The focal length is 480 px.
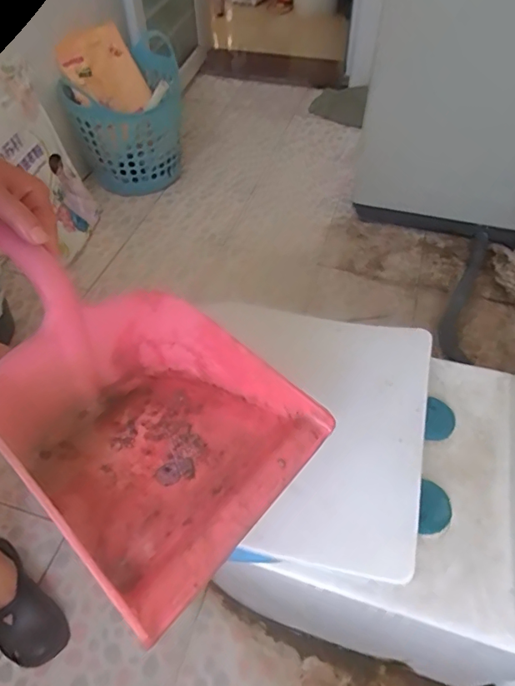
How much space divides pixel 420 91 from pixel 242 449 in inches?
52.36

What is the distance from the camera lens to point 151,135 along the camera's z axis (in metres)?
1.560

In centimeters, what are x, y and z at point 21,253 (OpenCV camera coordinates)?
(-19.1, -7.2, 39.2)

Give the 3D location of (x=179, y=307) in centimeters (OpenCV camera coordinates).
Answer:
(-7.6, -3.5, 47.5)

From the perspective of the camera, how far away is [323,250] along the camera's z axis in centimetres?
157.2

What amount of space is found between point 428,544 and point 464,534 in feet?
0.142

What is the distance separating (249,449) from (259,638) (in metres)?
0.605

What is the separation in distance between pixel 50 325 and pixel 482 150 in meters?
1.293

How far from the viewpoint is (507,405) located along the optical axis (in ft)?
2.288

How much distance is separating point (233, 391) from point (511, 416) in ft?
1.431

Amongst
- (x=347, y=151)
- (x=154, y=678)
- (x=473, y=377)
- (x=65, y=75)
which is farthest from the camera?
(x=347, y=151)

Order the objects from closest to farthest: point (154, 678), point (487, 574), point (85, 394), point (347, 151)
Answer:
1. point (85, 394)
2. point (487, 574)
3. point (154, 678)
4. point (347, 151)

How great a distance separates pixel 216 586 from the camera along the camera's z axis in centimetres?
90.1

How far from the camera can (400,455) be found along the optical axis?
1.925ft

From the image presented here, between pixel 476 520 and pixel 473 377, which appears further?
pixel 473 377

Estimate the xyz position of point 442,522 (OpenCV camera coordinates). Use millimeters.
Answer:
(221, 215, 579)

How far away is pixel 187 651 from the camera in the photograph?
32.90 inches

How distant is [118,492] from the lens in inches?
15.64

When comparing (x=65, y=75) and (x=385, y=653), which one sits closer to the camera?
(x=385, y=653)

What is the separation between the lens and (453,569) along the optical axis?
54.5cm

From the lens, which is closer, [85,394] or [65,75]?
[85,394]

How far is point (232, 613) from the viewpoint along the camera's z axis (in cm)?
88.1

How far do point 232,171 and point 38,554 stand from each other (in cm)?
140.0
